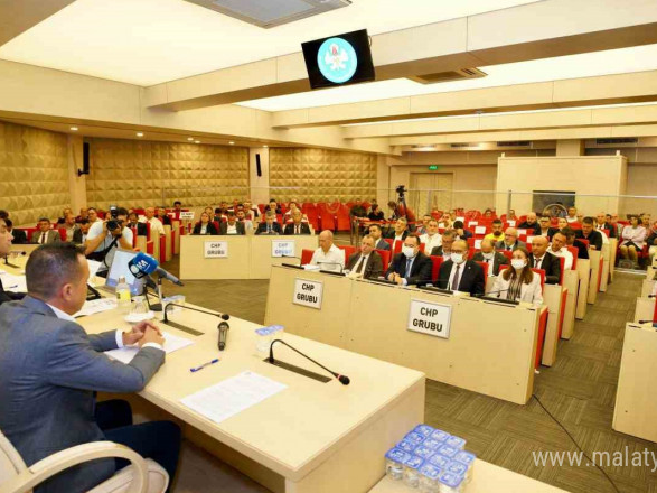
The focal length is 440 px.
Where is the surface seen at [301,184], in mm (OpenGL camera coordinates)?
(-967, 2289, -16217)

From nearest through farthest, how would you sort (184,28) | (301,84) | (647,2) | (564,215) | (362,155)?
(647,2)
(184,28)
(301,84)
(564,215)
(362,155)

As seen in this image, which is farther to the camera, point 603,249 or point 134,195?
point 134,195

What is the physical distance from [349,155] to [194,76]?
10575 millimetres

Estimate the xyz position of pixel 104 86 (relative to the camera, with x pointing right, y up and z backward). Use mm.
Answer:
(-3875, 2769, -7730)

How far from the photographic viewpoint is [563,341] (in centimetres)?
518

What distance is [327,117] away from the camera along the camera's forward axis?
9988 millimetres

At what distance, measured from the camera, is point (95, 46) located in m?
5.72

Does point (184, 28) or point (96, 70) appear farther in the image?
point (96, 70)

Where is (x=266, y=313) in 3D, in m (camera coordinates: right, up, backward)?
(-0.75, -0.82, -5.42)

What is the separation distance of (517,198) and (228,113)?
8812 millimetres

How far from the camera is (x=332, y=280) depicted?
4.83 metres

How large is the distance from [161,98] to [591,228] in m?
7.84

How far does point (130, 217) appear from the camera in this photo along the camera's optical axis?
844 centimetres

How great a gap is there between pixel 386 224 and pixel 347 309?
7033 mm

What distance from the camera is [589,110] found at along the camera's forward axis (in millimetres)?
9859

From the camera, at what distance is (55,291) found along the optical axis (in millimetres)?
1850

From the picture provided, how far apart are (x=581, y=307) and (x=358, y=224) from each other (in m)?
7.60

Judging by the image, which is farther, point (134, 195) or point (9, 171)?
point (134, 195)

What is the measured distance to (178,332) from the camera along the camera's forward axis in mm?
2761

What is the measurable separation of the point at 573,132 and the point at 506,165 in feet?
6.89

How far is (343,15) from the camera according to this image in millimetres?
4400

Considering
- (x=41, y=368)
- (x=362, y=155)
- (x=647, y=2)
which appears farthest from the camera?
(x=362, y=155)
